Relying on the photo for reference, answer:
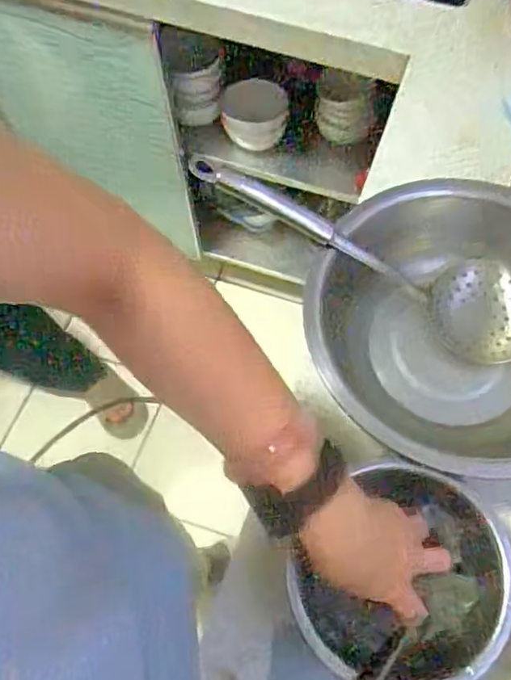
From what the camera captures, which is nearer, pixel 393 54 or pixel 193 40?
pixel 393 54

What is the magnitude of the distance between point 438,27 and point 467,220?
13.97 inches

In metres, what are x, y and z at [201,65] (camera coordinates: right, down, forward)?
(-0.081, -0.429, 0.947)

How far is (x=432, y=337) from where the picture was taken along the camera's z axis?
54.1cm

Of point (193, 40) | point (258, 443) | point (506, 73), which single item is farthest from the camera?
point (193, 40)

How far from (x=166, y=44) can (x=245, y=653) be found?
826 millimetres

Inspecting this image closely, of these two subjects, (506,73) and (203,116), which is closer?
(506,73)

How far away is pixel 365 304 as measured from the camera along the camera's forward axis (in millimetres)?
535

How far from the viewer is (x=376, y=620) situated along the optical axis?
40.4 centimetres

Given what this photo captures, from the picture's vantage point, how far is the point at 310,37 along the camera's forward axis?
2.593ft

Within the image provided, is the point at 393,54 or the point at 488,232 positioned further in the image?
the point at 393,54

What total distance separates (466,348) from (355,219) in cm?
16.0

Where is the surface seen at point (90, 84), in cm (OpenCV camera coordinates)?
(-18.3, -28.7, 69.0)

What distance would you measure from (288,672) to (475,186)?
0.45 metres

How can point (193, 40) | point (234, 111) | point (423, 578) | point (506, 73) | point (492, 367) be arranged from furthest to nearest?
point (234, 111), point (193, 40), point (506, 73), point (492, 367), point (423, 578)

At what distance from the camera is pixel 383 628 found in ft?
1.32

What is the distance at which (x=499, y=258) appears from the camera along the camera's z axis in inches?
22.21

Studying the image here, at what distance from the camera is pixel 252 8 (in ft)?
2.61

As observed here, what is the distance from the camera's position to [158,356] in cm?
35.1

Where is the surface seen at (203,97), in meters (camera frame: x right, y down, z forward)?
(-0.085, -0.410, 1.022)

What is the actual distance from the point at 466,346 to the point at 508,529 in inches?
6.68

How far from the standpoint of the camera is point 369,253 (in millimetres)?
534

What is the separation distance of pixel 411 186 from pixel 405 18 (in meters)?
0.36
